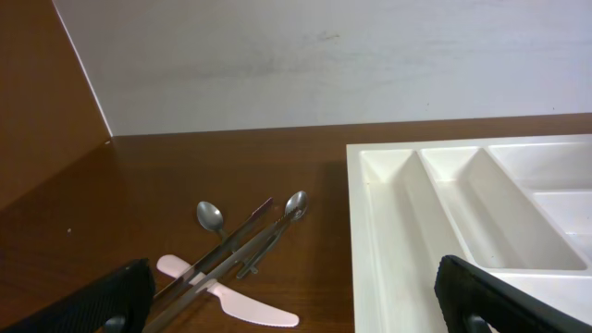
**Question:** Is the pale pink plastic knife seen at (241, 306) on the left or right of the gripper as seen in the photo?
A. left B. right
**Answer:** A

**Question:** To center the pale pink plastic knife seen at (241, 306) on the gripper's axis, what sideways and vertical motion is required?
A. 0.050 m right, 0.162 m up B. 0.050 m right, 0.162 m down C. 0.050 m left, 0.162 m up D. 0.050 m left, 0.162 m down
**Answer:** D

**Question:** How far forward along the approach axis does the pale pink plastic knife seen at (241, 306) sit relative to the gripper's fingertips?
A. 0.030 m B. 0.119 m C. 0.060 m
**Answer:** B

